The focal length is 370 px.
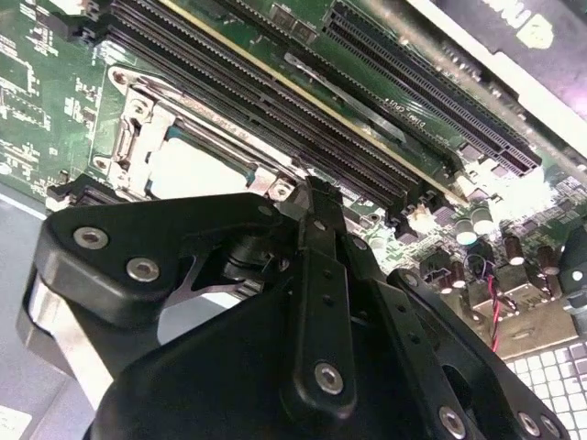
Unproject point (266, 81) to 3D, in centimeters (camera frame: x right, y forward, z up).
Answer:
(-0.9, 13.3, 5.0)

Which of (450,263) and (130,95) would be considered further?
(450,263)

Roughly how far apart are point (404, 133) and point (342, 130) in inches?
0.93

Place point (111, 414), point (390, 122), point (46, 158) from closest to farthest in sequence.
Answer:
point (111, 414)
point (390, 122)
point (46, 158)

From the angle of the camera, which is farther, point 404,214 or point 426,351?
point 404,214

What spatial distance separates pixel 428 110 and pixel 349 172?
0.040 m

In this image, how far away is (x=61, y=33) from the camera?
0.391ft

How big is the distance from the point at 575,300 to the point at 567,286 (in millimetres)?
10

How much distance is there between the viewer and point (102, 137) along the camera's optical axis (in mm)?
174

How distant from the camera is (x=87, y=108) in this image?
16.3 cm

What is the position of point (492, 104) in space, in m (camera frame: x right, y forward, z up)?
(0.031, 0.055, 0.018)

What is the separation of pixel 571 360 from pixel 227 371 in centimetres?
15.4

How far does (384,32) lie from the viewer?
0.113 metres

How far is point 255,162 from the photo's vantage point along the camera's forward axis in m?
0.160

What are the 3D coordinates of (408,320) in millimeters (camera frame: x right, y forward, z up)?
(28, 88, -25)

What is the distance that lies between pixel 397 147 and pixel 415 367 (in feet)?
0.291

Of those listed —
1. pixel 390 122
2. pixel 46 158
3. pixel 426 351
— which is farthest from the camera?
pixel 46 158

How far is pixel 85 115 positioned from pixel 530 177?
192 millimetres

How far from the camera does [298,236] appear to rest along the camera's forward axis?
11.2 centimetres

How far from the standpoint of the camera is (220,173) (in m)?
0.164

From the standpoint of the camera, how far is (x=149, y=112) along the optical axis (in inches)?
5.89

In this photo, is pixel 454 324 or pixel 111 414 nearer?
pixel 111 414

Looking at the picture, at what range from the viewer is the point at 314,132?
145 mm
